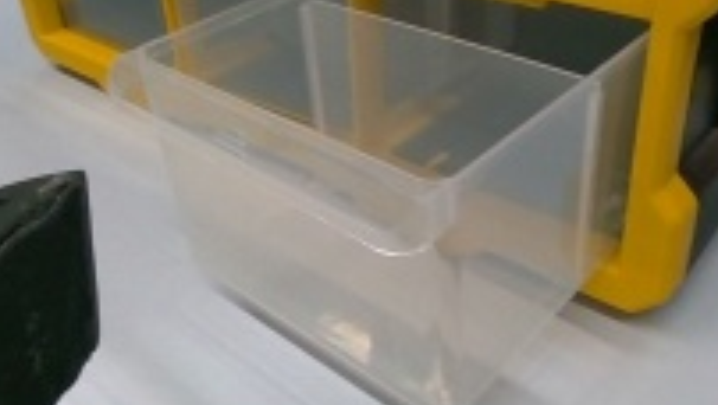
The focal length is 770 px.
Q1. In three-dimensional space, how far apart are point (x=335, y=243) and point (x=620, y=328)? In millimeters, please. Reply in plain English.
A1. Going straight from point (x=335, y=243) to point (x=620, y=328) covers 120 millimeters.

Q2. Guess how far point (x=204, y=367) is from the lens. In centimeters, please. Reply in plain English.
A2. The z-distance from the camera to point (x=204, y=367) is 26.2 centimeters.

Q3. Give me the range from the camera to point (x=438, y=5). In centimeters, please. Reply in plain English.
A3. Along the camera's viewing axis, point (x=438, y=5) is 27.2 centimeters out.

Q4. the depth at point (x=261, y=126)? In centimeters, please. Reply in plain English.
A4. Looking through the camera, point (x=261, y=126) is about 18.1 centimeters away.

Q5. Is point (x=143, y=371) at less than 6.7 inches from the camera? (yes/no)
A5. no

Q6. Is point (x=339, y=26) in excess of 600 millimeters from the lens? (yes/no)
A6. no

